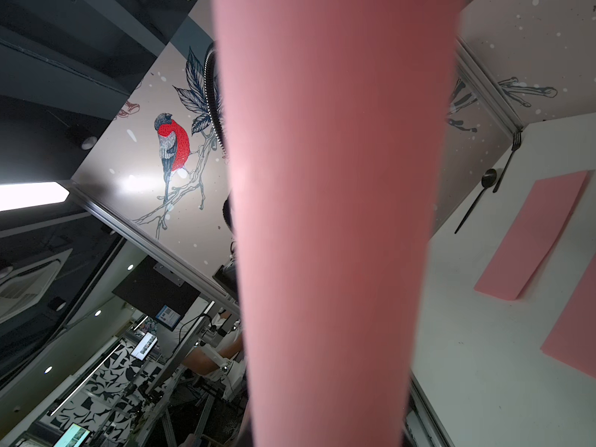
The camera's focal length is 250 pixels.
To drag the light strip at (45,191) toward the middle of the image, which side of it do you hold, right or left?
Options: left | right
right
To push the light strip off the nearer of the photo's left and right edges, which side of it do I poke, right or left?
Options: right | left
right
